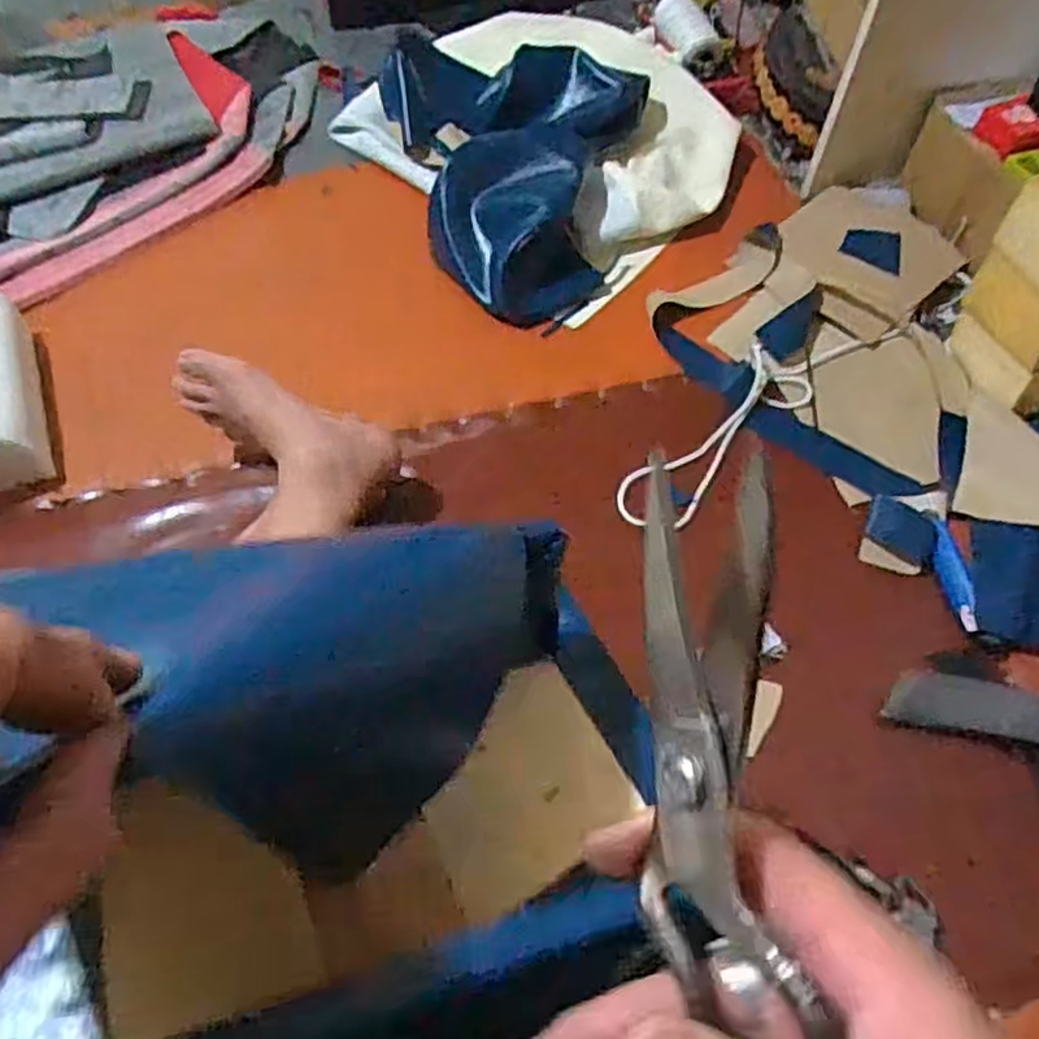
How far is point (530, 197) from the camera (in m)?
0.985
